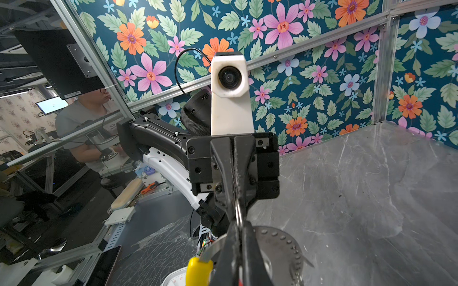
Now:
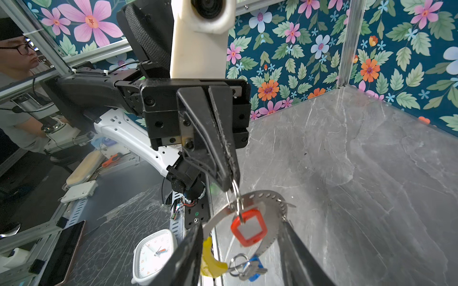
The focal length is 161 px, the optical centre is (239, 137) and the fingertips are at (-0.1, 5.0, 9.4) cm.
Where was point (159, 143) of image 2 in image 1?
[198, 188]
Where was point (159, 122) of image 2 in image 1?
[198, 168]
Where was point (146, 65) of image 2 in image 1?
[193, 116]
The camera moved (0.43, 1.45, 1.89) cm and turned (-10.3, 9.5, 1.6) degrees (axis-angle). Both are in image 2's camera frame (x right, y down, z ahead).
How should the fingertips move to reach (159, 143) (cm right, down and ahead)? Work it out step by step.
Match in image 1: (198, 188)
Lens distortion: small, but non-square pixels can throw off triangulation
Depth by eye ~ 16.0 cm
Right of the camera = (x - centre x) * depth / focal length = (159 - 239) * 16.0 / 161 = -8.0 cm
Down from the camera = (y - centre y) * depth / focal length = (143 - 137) * 16.0 / 161 = 0.6 cm
Offset = (right, down, depth) - fingertips = (-8.0, 0.6, 16.0) - (-0.1, 5.0, 9.4) = (-7.9, -4.4, 6.6) cm
Between the fingers? no
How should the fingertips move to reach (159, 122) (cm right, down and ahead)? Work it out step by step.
Match in image 1: (198, 168)
Lens distortion: small, but non-square pixels can throw off triangulation
Depth by eye ~ 14.4 cm
Right of the camera = (x - centre x) * depth / focal length = (159 - 239) * 14.4 / 161 = -7.2 cm
Down from the camera = (y - centre y) * depth / focal length = (122 - 137) * 14.4 / 161 = -1.3 cm
Offset = (right, down, depth) - fingertips = (-7.2, -1.3, 14.4) - (-0.1, 5.0, 9.4) = (-7.1, -6.3, 5.0) cm
Between the fingers? no
